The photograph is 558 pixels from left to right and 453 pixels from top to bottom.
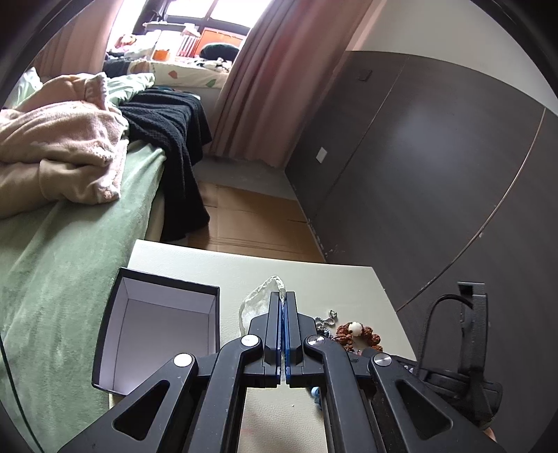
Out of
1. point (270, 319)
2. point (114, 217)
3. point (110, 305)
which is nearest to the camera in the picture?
point (270, 319)

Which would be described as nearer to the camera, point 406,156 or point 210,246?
point 406,156

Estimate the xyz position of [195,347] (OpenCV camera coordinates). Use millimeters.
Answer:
(-87, 107, 187)

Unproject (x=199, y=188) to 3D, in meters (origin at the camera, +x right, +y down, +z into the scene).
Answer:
(-0.461, -0.303, 1.130)

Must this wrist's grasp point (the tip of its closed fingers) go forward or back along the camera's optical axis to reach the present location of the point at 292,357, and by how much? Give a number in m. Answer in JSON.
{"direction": "back", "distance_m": 0.056}

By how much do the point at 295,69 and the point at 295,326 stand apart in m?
1.528

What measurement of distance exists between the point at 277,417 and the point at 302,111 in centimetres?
157.3

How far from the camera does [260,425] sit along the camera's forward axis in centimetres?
15.3

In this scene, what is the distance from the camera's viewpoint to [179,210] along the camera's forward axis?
0.679 meters

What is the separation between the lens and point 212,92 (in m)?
1.138

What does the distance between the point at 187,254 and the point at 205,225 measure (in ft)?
2.190

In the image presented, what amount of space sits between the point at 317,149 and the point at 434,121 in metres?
0.827

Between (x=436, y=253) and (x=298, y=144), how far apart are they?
4.283ft

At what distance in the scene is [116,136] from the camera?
311 mm

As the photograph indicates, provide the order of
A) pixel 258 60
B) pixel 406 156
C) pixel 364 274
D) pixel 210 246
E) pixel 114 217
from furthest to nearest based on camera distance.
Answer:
pixel 258 60 → pixel 210 246 → pixel 406 156 → pixel 364 274 → pixel 114 217

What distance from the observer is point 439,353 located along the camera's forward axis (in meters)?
0.468

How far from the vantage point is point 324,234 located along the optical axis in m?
1.144

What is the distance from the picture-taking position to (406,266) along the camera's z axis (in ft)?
2.190

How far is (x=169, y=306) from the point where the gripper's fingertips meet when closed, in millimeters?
145

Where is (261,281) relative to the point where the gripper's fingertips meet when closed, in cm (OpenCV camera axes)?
(-2.6, 1.9, 16.2)

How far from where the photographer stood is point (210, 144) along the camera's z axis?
132.2 centimetres

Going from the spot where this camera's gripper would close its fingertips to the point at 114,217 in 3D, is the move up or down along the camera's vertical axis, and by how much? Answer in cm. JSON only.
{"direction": "up", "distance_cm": 7.4}

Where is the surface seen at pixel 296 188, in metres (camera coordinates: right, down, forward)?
(0.115, -0.382, 1.489)

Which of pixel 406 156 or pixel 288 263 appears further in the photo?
pixel 406 156

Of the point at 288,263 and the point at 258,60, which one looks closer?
the point at 288,263

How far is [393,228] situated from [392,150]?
33.8 cm

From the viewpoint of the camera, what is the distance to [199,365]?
0.221 ft
